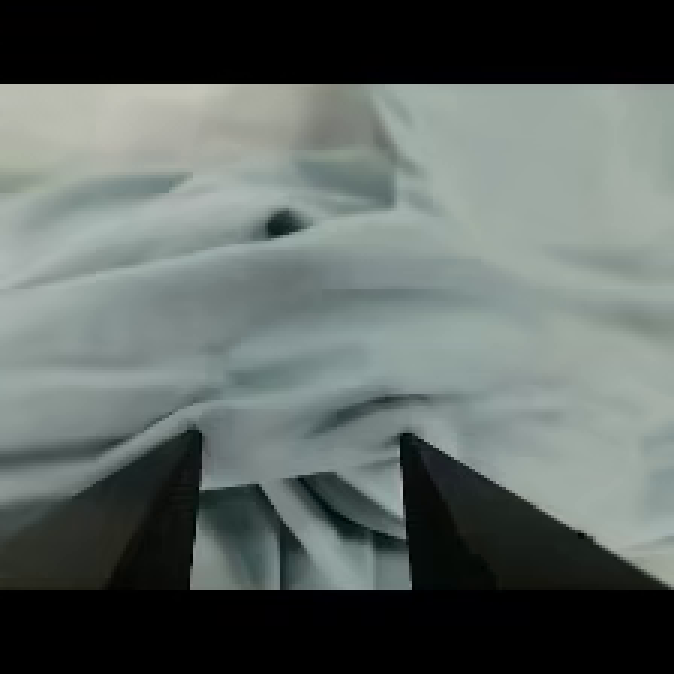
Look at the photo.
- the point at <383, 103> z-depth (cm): 23.6
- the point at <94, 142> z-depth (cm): 23.6
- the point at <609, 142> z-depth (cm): 24.2
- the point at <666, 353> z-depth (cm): 24.8
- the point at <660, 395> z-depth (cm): 24.9
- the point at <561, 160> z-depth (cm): 24.3
